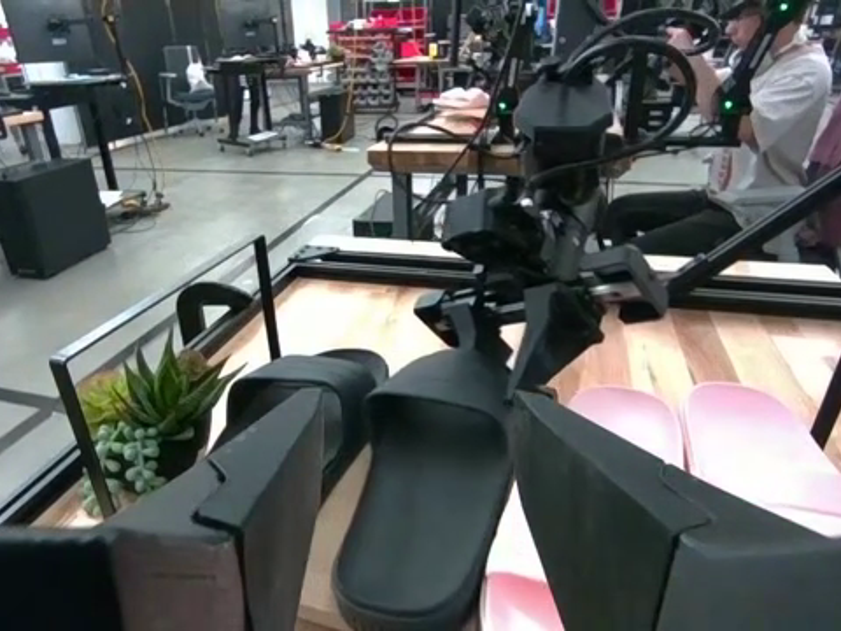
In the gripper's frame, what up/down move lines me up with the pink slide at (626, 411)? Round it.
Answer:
5 inches down
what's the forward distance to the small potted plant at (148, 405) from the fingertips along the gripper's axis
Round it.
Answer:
approx. 10 inches
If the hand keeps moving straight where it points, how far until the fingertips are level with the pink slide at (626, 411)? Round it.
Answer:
approx. 10 inches
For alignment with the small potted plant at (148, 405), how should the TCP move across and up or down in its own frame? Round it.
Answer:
7 inches to the left, 6 inches down
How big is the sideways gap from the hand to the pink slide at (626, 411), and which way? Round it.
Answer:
6 inches to the right
